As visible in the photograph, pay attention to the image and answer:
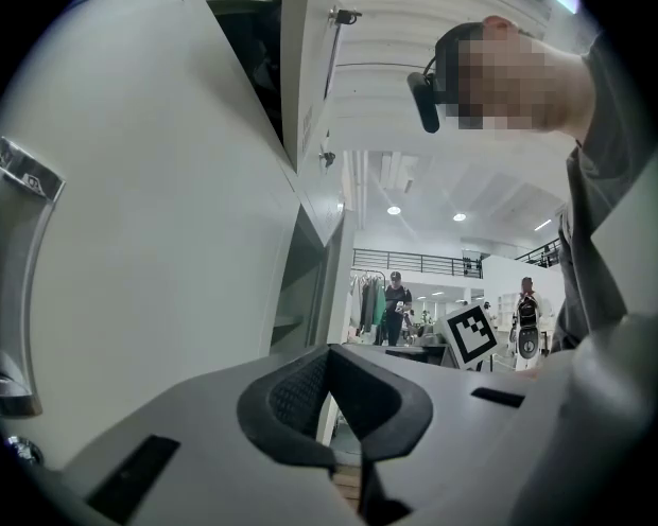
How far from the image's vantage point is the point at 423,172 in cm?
370.4

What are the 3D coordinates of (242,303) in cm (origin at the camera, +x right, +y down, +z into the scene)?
(-9.9, 4.7, 16.8)

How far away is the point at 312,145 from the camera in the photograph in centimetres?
30.6

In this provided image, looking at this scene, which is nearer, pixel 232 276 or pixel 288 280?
pixel 232 276

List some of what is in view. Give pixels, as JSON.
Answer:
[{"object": "metal handle", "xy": [13, 277]}]

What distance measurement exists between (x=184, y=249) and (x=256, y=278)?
0.329ft

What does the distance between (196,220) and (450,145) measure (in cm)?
195.7

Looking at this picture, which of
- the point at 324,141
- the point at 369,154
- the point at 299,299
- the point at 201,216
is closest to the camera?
the point at 201,216

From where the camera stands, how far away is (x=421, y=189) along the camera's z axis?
412.6cm

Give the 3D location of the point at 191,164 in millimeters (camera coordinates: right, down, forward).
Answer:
(-106, -77, 88)

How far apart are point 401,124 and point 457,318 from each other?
1774 mm

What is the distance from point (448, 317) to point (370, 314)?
1.975 metres

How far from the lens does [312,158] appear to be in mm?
320

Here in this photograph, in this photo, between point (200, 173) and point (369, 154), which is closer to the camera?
point (200, 173)

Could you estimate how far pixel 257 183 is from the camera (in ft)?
0.558

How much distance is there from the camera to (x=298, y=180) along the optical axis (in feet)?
0.906

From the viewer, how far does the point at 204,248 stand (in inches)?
4.51

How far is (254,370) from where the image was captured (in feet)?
0.219
